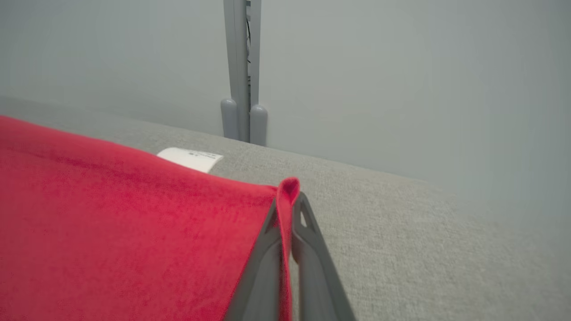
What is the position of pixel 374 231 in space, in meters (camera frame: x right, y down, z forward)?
(0.062, 0.037, 0.155)

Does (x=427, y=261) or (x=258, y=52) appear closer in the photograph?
(x=427, y=261)

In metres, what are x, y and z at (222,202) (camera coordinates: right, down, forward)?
(-0.043, 0.016, 0.148)

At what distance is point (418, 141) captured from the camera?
0.461m

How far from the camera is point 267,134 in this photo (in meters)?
0.538

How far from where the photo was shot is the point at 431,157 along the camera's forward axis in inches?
18.88

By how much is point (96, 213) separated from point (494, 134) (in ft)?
1.965

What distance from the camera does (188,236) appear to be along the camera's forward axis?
130 mm

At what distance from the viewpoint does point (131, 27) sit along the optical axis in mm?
416

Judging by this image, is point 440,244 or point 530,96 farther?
point 530,96

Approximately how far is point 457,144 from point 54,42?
90.5 centimetres

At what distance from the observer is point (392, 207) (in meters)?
0.175

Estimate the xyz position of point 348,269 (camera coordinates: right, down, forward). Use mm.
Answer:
(37, 54, 132)

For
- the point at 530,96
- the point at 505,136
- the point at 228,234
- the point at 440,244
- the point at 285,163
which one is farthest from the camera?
the point at 505,136

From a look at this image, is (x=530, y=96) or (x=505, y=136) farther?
(x=505, y=136)

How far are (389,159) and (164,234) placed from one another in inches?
19.57

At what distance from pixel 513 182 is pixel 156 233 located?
68.0 centimetres

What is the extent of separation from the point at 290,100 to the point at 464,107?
0.324 meters

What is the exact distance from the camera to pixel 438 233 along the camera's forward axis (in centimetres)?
16.1

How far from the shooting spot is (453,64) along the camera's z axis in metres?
0.348

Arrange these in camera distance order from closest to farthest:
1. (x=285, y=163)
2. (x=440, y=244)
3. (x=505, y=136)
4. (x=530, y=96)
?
1. (x=440, y=244)
2. (x=285, y=163)
3. (x=530, y=96)
4. (x=505, y=136)

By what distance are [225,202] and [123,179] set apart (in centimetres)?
7.4

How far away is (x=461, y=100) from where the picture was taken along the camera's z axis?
38.4 cm
